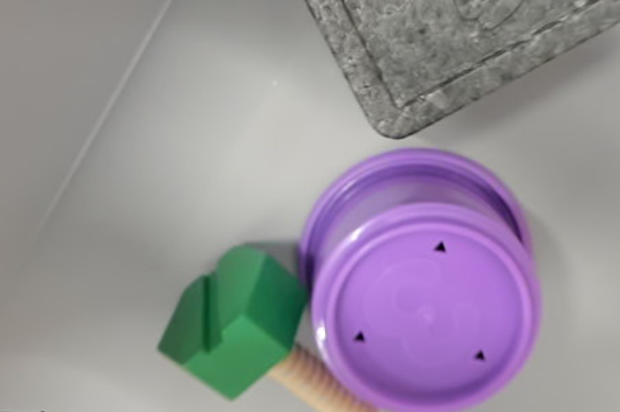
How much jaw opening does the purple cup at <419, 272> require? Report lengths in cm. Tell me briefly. Approximately 4.7 centimeters.
